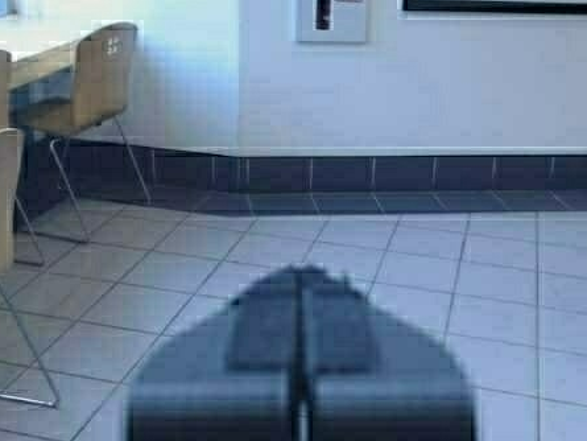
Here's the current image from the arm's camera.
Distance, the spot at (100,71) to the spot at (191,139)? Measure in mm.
553 mm.
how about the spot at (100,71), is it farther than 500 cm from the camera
No.
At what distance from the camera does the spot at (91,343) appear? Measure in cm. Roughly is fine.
245 cm.
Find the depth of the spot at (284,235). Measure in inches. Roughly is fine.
123 in.
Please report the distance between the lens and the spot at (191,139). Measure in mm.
3434 mm.
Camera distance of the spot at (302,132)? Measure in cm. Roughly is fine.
339 cm.
